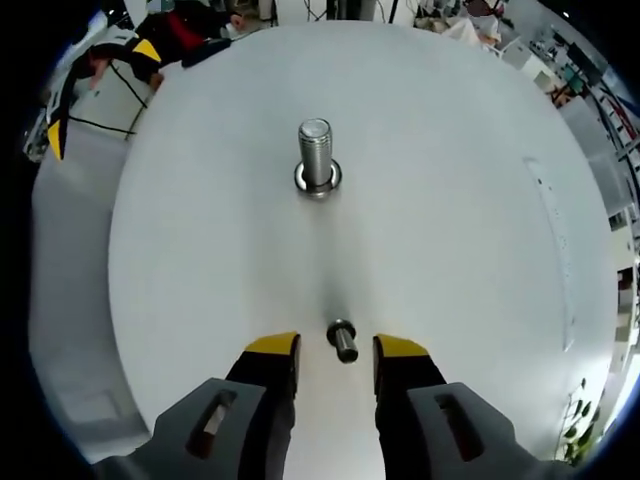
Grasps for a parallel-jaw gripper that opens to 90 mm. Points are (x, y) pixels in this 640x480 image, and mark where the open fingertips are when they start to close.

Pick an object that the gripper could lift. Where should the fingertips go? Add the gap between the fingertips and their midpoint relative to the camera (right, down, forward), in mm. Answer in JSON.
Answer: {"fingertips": [[285, 161], [347, 156]], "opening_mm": 41, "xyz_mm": [-7, -57, 132]}

